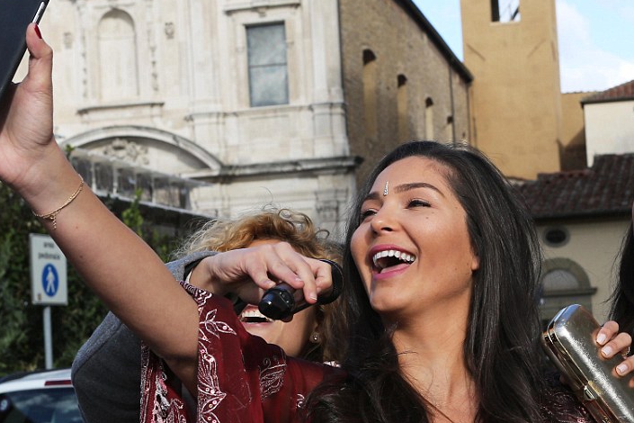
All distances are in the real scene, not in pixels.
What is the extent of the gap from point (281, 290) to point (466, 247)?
0.57 meters

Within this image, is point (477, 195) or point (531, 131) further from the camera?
point (531, 131)

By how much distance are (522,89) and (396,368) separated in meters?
45.3

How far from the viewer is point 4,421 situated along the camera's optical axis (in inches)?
310

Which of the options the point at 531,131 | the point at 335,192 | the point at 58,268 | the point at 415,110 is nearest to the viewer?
the point at 58,268

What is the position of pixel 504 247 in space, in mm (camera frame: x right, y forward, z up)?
(402, 2691, -76)

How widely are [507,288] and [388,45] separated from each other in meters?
33.8

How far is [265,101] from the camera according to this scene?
3154 cm

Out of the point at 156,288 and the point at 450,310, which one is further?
the point at 450,310

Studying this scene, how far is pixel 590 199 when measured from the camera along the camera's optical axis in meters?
27.4

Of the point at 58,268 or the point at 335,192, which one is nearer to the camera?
the point at 58,268

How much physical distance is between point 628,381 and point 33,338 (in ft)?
49.6

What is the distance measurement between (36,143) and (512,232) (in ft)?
3.71

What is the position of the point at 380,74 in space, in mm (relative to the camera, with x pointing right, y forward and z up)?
(1778, 35113, 3820)

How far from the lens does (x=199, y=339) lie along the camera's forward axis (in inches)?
89.3

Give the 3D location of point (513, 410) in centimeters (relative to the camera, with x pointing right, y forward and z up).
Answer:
(40, 254, -40)

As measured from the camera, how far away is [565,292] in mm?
27937

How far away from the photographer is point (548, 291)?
27777 mm

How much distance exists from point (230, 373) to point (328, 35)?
28799 mm

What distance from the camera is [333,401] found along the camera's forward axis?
2.48m

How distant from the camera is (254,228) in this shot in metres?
3.44

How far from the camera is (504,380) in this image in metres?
2.61

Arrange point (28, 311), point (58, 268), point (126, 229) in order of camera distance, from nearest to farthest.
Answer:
point (126, 229) < point (58, 268) < point (28, 311)
